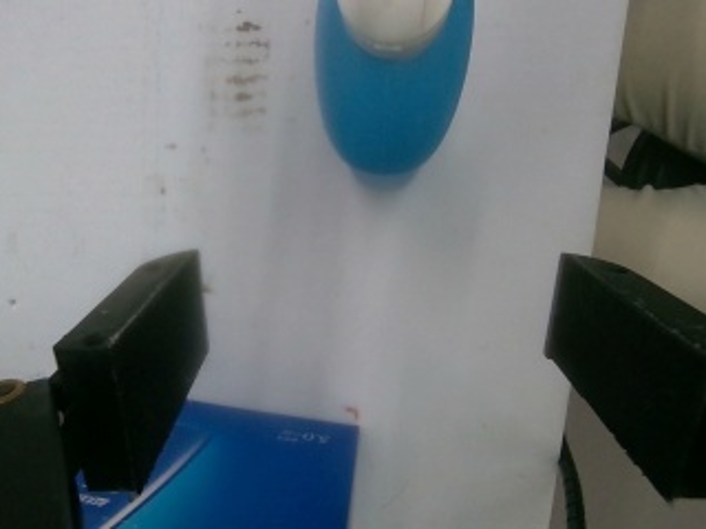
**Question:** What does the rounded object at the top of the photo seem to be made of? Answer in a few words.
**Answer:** Smooth plastic, it seems

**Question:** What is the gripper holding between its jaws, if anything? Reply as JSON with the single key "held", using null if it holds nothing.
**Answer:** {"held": null}

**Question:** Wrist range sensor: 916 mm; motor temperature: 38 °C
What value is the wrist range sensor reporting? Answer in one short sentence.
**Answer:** The wrist range sensor is reporting 916 mm.

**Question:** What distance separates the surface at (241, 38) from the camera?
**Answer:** Approximately 31.6 centimetres.

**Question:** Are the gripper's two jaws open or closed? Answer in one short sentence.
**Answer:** The gripper's jaws are open.

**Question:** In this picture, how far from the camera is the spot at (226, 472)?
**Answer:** Approximately 27.3 centimetres.

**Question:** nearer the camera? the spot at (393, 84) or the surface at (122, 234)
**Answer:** The spot at (393, 84).

